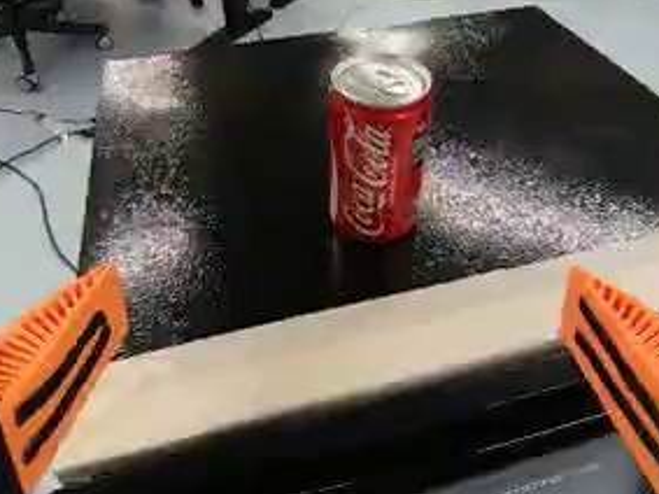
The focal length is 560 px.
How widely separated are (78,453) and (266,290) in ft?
0.398

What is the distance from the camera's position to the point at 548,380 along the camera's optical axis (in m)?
0.301

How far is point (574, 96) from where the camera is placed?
466mm

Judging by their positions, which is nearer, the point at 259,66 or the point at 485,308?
the point at 485,308

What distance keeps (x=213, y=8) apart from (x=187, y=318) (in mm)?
2514

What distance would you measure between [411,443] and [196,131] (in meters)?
0.285

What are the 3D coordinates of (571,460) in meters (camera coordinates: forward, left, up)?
(0.311, -0.128, -0.110)

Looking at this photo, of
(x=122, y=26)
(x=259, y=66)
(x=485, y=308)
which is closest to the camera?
(x=485, y=308)

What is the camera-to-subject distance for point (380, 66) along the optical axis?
0.305 metres

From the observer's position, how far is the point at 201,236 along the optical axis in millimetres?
366

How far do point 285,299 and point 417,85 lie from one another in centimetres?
14.3

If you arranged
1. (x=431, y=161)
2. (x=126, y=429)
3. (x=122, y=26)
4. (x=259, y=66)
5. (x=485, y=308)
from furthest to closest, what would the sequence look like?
(x=122, y=26)
(x=259, y=66)
(x=431, y=161)
(x=485, y=308)
(x=126, y=429)

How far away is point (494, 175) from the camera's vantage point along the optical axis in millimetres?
397

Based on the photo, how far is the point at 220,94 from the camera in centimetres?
48.4

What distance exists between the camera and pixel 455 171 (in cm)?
40.2

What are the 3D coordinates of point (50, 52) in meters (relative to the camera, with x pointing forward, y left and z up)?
(2.176, 1.125, 0.785)

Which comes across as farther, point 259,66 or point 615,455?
point 259,66

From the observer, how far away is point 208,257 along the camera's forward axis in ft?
1.160

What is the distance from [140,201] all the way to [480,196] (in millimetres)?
235

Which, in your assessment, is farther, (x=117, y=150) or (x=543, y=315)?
(x=117, y=150)

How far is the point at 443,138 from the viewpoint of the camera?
1.414 ft

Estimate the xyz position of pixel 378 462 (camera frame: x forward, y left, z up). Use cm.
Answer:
(28.5, -2.4, -10.1)

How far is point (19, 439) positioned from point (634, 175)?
1.308 feet
